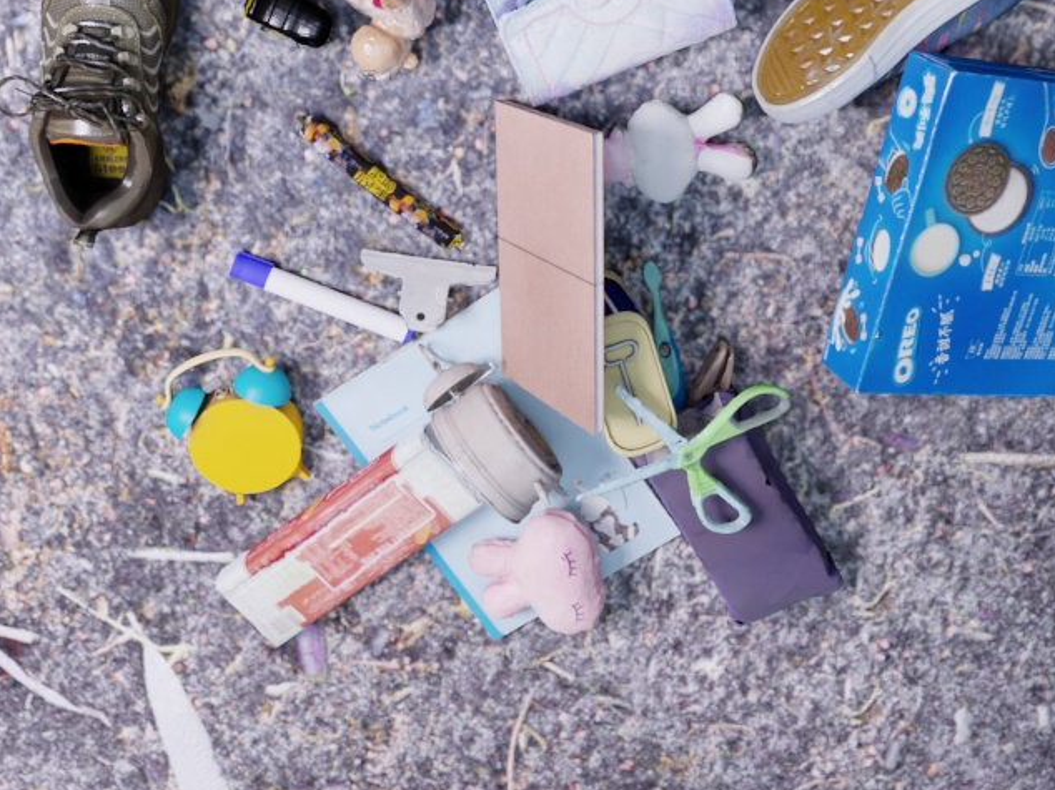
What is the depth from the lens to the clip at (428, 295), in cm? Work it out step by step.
Edges: (360, 259), (495, 280)
Actual size across the line of sight ≈ 10.0 cm
Size in the image = √((495 − 360)² + (280 − 259)²) = 137 px
Focal length ≈ 1530 px
Depth = focal length × actual size ÷ size in the image = 1530 × 10.0 ÷ 137 = 111.7 cm
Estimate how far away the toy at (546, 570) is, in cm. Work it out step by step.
Edges: (469, 563), (600, 563)
Actual size across the line of sight ≈ 10.2 cm
Size in the image = 600 − 469 = 131 px
Depth = focal length × actual size ÷ size in the image = 1530 × 10.2 ÷ 131 = 119.1 cm
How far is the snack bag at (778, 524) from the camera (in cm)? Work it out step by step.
Edges: (707, 451), (793, 607)
Actual size across the line of sight ≈ 13.7 cm
Size in the image = √((793 − 707)² + (607 − 451)²) = 178 px
Depth = focal length × actual size ÷ size in the image = 1530 × 13.7 ÷ 178 = 117.8 cm
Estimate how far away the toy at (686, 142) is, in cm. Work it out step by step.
Edges: (604, 154), (753, 154)
Actual size across the line of sight ≈ 10.7 cm
Size in the image = 753 − 604 = 149 px
Depth = focal length × actual size ÷ size in the image = 1530 × 10.7 ÷ 149 = 109.9 cm
